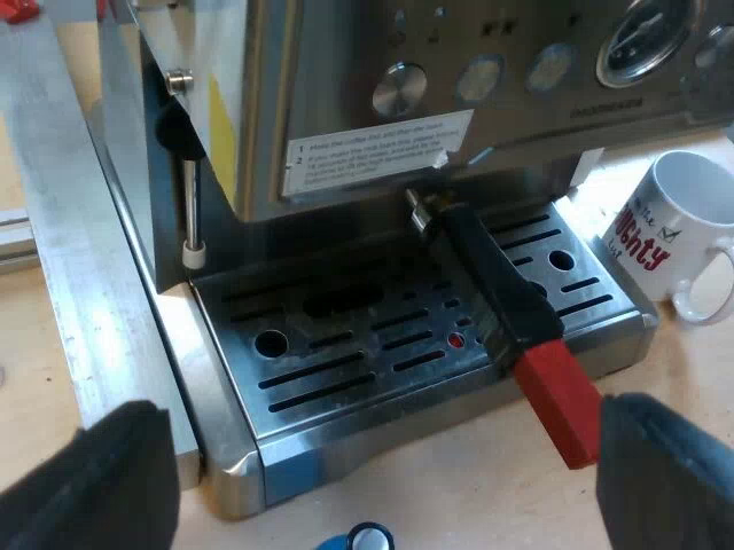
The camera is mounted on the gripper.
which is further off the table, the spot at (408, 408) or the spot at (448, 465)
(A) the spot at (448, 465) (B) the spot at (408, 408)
B

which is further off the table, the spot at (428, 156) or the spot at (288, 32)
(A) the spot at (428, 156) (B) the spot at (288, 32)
B

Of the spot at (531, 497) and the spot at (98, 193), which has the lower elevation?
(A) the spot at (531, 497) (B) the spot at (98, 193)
A

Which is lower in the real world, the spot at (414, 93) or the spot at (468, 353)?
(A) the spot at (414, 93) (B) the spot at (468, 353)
B

